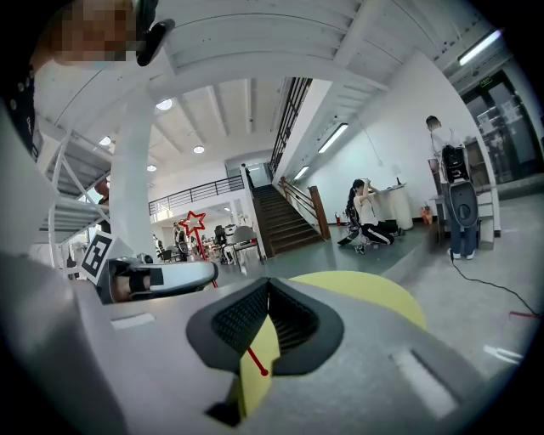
The estimated depth of the spot at (342, 235) from the camera is 9 feet.
The actual distance between the spot at (342, 235) and the spot at (191, 187) is close to 23 feet.
Of the spot at (191, 187) and the spot at (224, 252), the one with the larger depth is the spot at (191, 187).
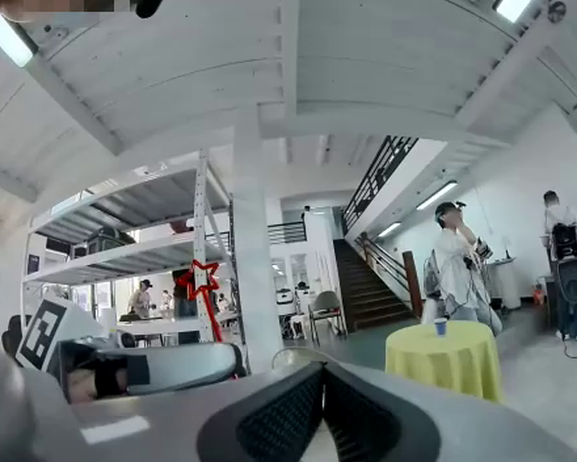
The estimated depth of the spot at (261, 137) from the camera is 6 feet.
The actual distance between the spot at (510, 297) and the spot at (227, 108) is close to 13 feet.
Of the spot at (391, 331) and the spot at (488, 370), the one with the larger depth is the spot at (391, 331).
